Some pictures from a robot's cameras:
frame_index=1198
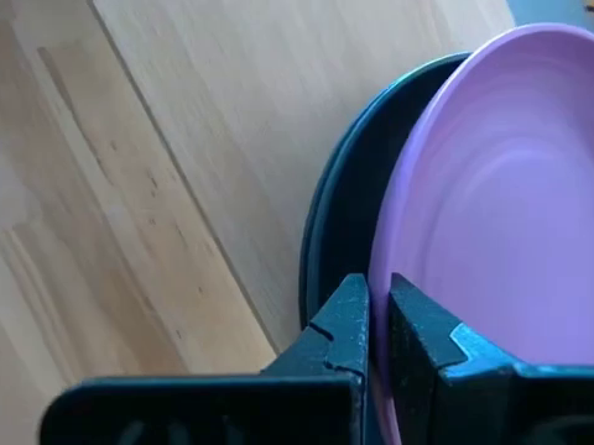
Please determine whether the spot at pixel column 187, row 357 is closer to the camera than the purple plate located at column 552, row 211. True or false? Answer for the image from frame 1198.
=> false
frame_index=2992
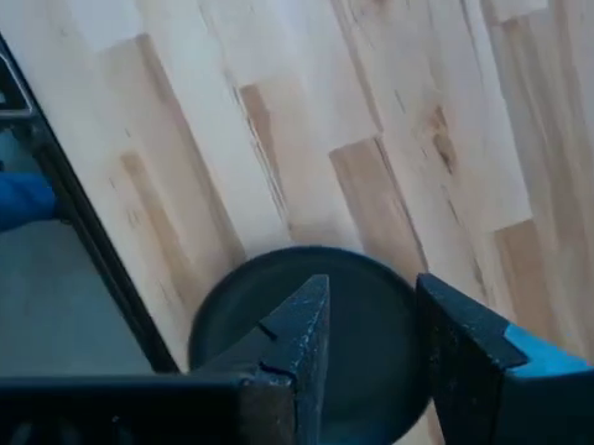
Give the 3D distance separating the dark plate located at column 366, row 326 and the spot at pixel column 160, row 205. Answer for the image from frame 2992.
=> ~18.5 cm
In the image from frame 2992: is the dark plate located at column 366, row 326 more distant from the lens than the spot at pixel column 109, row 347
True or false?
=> false
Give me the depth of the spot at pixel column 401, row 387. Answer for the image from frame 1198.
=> Depth: 7.9 cm.
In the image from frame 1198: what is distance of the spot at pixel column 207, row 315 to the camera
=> It's 29.5 cm away.
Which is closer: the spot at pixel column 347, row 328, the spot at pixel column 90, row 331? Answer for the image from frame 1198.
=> Closer: the spot at pixel column 347, row 328
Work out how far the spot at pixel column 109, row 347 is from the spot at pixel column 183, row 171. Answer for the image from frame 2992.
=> Estimated: 117.6 cm.
